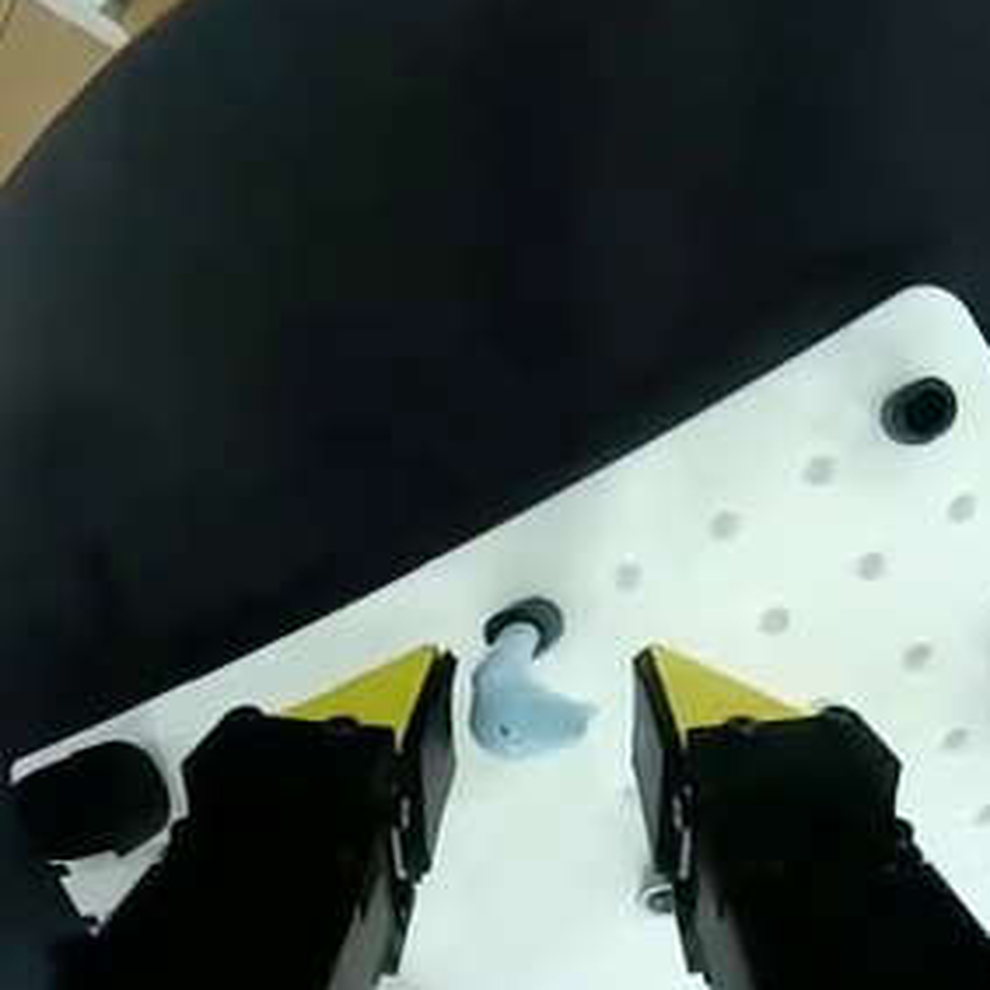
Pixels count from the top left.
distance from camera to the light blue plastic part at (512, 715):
4.0 inches.
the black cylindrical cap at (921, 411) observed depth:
4.7 inches.
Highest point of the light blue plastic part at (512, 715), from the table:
1.6 inches.
